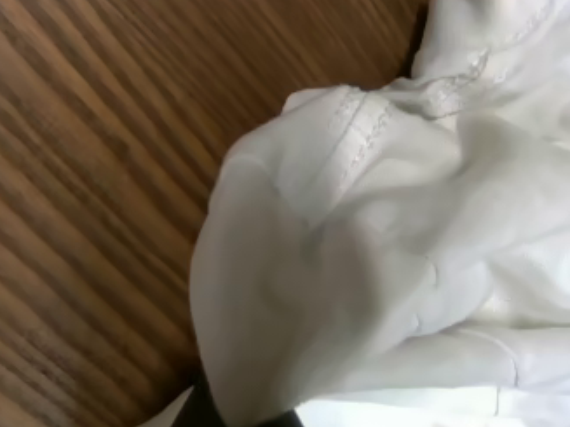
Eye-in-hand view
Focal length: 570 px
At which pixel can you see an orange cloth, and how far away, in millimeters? Can't see any orange cloth
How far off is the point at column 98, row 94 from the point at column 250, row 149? About 37 mm
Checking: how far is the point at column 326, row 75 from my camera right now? About 141 mm
